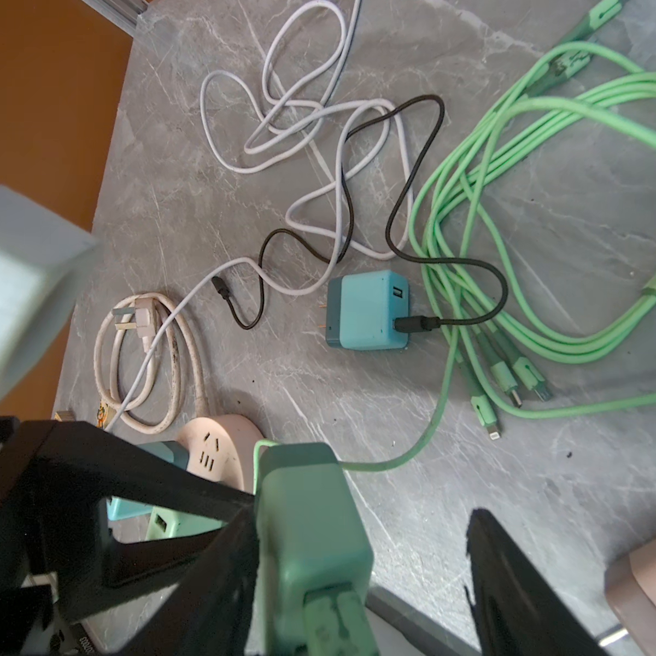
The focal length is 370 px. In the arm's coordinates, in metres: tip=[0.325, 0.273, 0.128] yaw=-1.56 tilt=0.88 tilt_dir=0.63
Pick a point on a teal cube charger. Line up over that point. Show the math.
Teal cube charger: at (368, 299)
Going straight down, the gripper lands at: (487, 463)
Error right in the picture: about -0.051 m
Error up in the picture: about 0.083 m
Picture right, in the arm's axes = (cos(yaw), sin(yaw)) = (cos(-1.56), sin(-1.56)) = (0.011, -1.000)
Picture up, in the arm's axes = (-sin(yaw), cos(yaw)) = (1.000, 0.011)
Move = error right * picture right + error up * picture up = -0.051 * (0.011, -1.000) + 0.083 * (1.000, 0.011) = (0.082, 0.052) m
New position = tip + move = (0.325, 0.273) + (0.082, 0.052) = (0.407, 0.325) m
Distance to move = sqrt(0.082^2 + 0.052^2) = 0.097 m
Lined up already (within 0.02 m)? 0.097 >= 0.02, so no
